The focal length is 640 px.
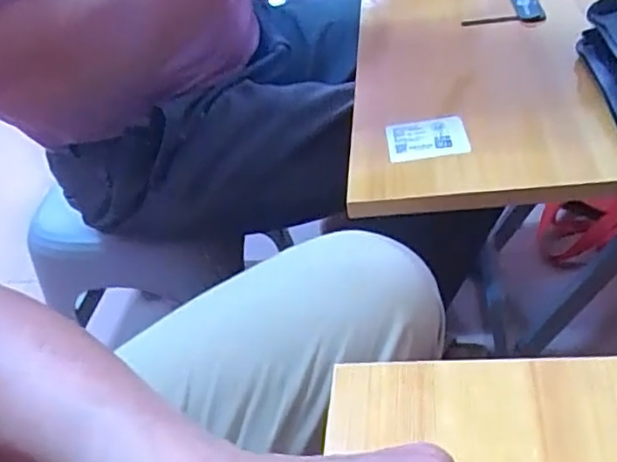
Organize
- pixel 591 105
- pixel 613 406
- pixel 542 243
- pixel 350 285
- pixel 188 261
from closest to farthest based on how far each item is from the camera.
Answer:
pixel 613 406
pixel 350 285
pixel 591 105
pixel 188 261
pixel 542 243

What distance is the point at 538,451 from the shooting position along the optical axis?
11.04 inches

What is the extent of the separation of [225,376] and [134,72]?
333mm

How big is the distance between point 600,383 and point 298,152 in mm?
408

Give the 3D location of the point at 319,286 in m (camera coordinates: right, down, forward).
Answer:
(0.008, 0.033, 0.394)

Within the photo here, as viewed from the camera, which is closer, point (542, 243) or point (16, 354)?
point (16, 354)

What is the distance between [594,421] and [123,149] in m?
0.505

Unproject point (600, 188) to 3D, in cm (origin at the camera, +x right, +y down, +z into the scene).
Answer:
(19.4, -2.8, 40.9)

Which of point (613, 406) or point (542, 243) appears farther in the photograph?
point (542, 243)

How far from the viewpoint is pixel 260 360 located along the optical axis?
37.2 cm

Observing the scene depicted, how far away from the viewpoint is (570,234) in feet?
3.471

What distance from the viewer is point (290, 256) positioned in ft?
1.370

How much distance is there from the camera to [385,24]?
2.292ft

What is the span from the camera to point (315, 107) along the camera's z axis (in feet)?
2.112

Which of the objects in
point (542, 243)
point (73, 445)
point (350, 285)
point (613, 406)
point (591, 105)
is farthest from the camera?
point (542, 243)

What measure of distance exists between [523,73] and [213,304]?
1.520ft

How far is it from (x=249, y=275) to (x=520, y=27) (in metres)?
0.395

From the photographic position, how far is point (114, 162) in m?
0.655

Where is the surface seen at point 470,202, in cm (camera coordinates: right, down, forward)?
(11.1, -1.9, 43.0)

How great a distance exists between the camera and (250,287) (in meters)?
0.409

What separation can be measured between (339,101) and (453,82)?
0.179m

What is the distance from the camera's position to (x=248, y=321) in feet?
1.280

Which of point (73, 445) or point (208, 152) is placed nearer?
point (73, 445)
